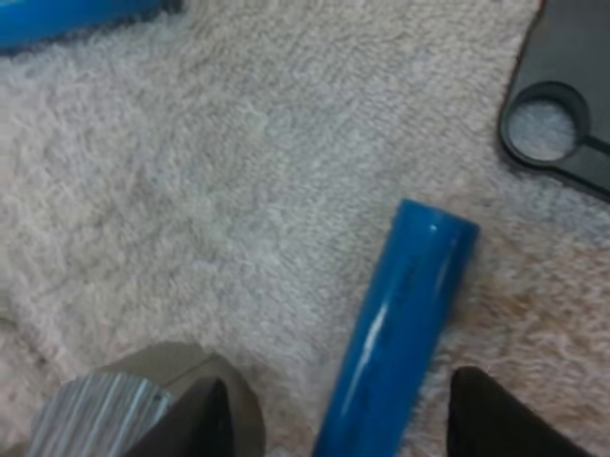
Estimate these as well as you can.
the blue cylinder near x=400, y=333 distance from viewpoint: 0.123 meters
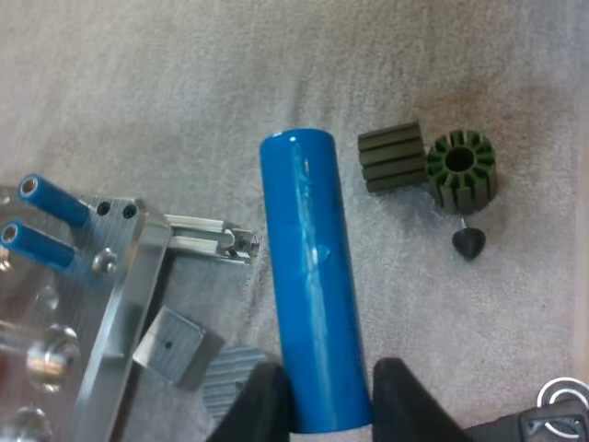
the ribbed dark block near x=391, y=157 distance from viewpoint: 0.359 meters
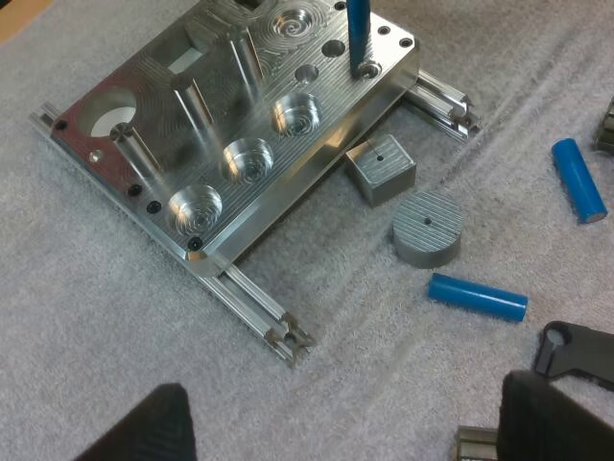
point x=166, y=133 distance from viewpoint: 0.445 meters
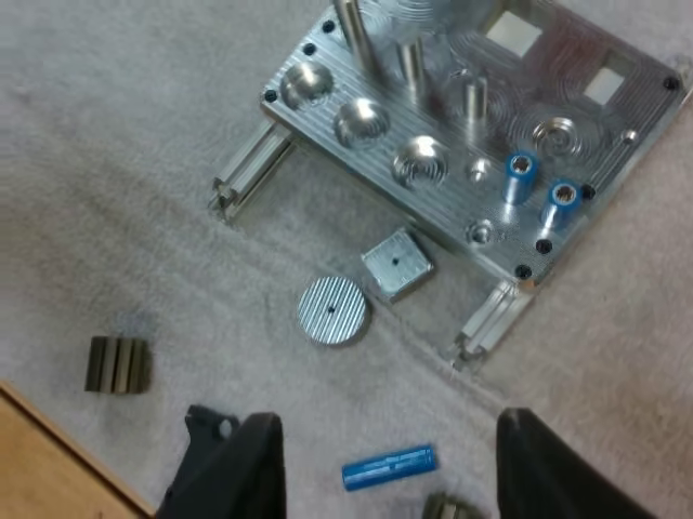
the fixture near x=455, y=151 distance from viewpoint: 0.456 meters
